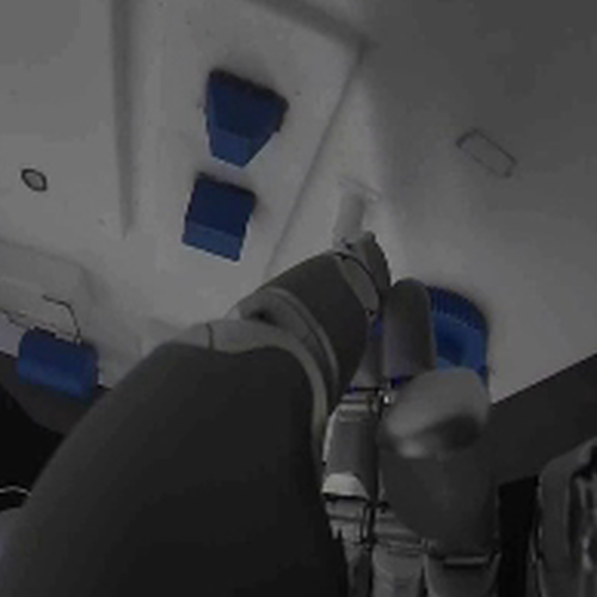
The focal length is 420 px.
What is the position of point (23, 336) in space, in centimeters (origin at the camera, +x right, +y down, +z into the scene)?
(-21.4, 1.3, 28.5)

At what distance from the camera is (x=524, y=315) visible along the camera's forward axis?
0.179m

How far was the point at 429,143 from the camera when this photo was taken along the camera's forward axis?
0.432 ft

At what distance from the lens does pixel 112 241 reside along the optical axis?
0.199 metres

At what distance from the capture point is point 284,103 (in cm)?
12.2

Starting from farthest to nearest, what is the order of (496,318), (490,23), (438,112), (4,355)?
(4,355)
(496,318)
(438,112)
(490,23)

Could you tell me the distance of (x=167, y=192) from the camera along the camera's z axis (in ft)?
0.513

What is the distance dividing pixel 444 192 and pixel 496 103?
35 millimetres

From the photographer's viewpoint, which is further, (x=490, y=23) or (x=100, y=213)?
(x=100, y=213)

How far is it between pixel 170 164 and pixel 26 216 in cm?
10.4

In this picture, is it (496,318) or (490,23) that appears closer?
(490,23)

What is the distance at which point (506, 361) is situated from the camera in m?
0.208

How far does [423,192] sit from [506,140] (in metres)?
0.033

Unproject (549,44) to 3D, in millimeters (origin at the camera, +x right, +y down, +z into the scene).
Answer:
(66, -59, 98)

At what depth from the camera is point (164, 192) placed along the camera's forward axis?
0.515 ft

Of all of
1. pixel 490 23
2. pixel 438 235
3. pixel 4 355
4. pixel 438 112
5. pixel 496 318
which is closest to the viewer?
pixel 490 23

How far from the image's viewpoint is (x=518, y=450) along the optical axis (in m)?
0.292

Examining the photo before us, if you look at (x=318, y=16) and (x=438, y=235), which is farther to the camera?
(x=438, y=235)

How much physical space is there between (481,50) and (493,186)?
0.137ft

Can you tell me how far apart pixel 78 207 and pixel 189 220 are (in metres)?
0.066

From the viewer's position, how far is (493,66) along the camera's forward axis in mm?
107

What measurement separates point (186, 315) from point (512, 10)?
7.96 inches

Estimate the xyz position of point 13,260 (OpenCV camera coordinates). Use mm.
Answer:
(-160, -26, 208)
